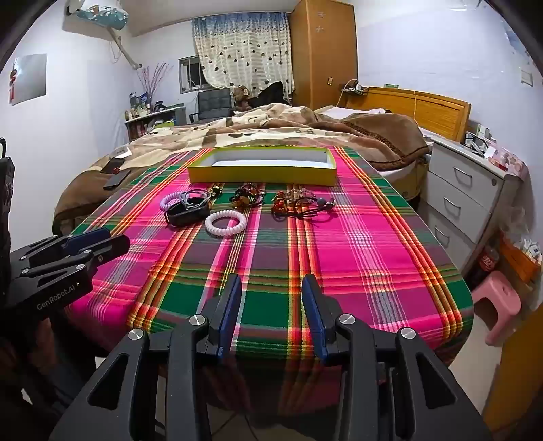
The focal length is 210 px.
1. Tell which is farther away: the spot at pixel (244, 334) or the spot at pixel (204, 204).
That would be the spot at pixel (204, 204).
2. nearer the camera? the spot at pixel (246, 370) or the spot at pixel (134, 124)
Closer: the spot at pixel (246, 370)
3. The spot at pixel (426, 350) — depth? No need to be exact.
Close to 5 cm.
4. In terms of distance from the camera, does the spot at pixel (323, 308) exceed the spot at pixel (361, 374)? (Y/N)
Y.
